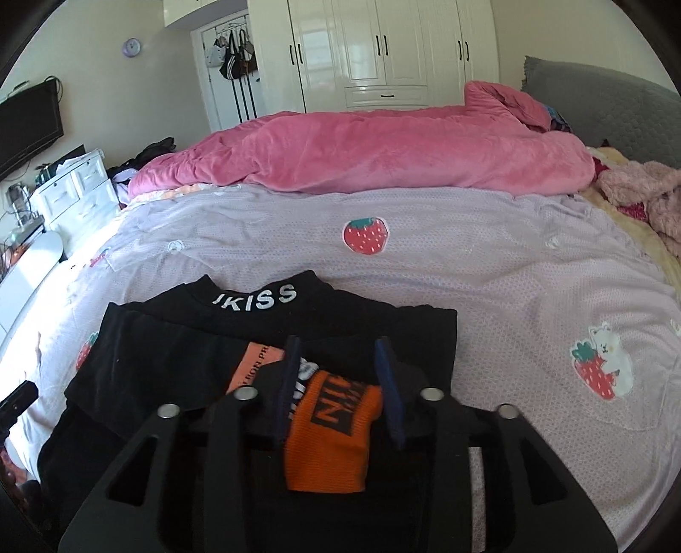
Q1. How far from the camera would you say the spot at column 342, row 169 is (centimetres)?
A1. 40.8 centimetres

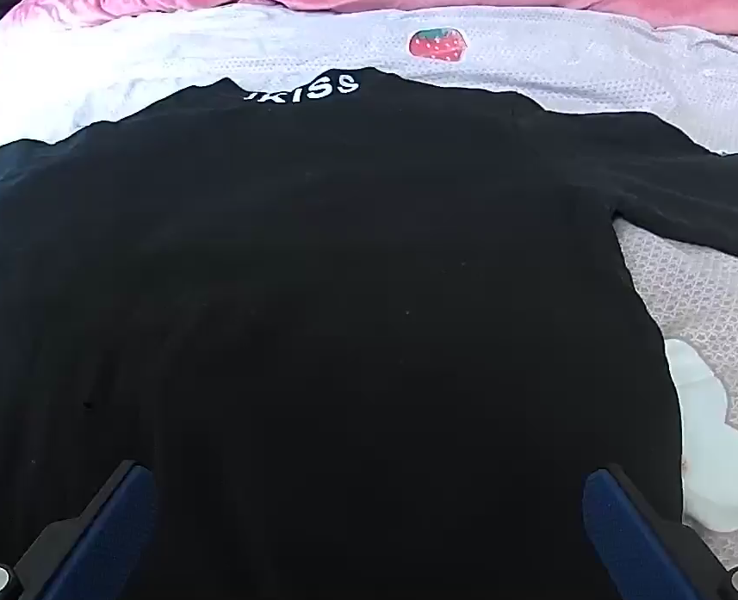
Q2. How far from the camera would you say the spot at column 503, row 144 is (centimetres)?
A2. 31.2 centimetres

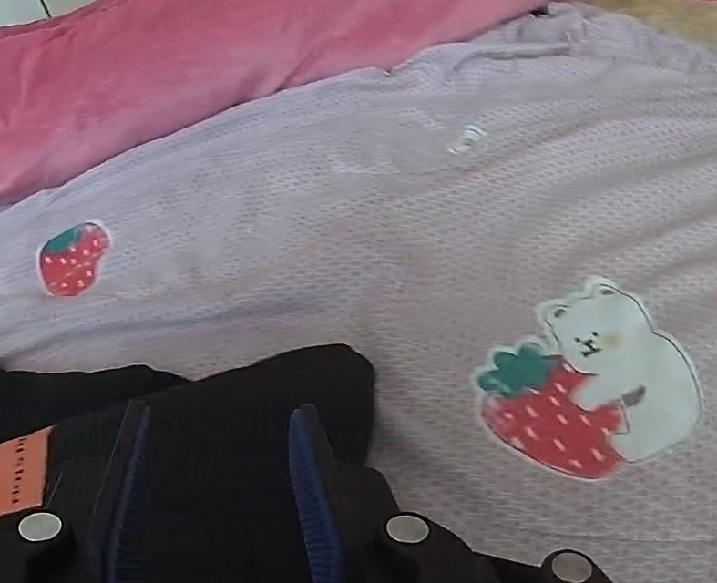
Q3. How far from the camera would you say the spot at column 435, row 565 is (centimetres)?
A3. 7.3 centimetres

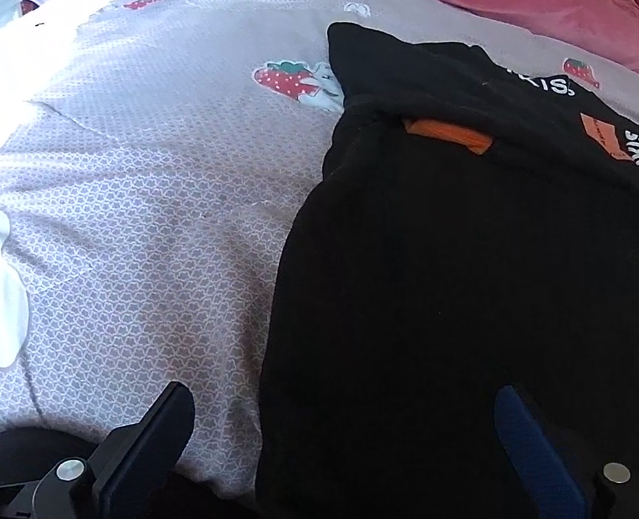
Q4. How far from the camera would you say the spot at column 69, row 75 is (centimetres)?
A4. 27.5 centimetres

